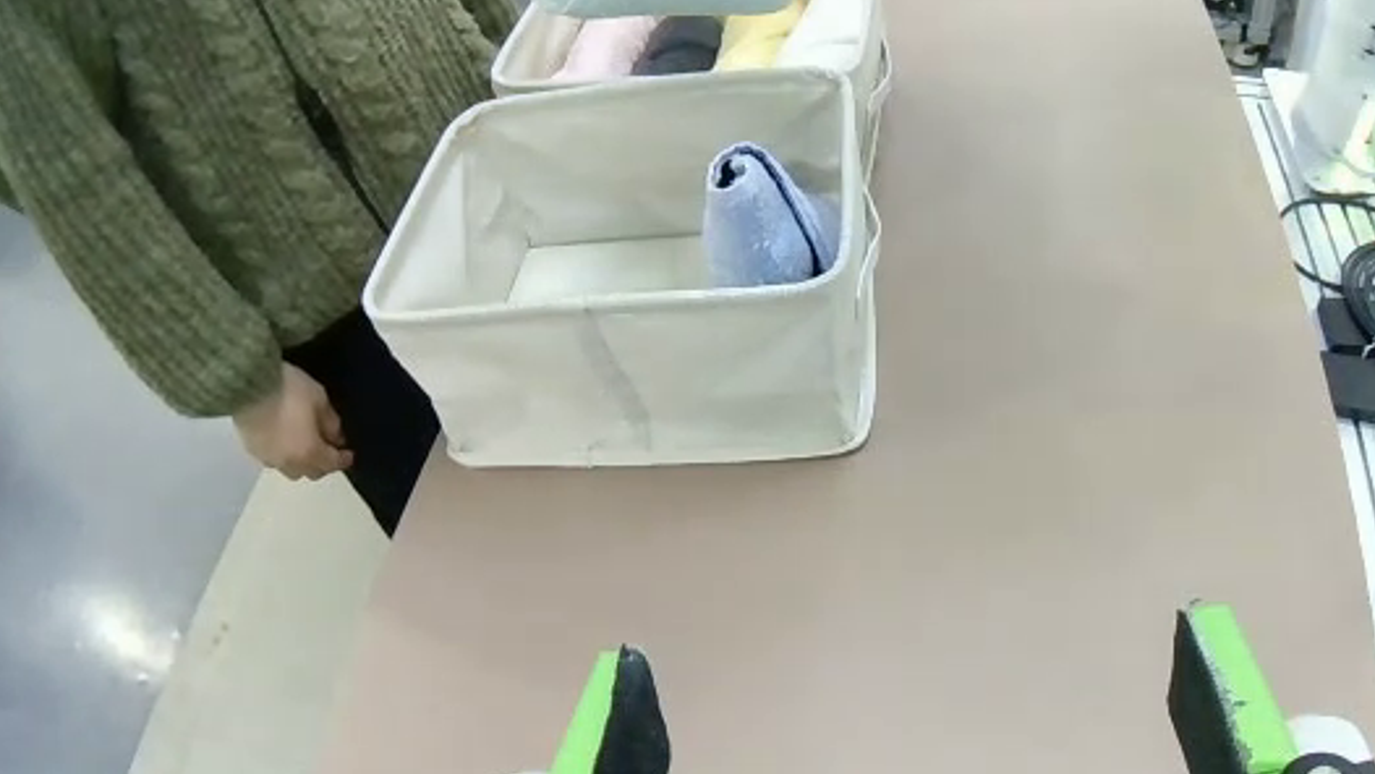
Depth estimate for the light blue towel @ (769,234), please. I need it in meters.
roughly 0.487 m
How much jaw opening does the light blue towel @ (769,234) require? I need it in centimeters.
roughly 6.6 cm
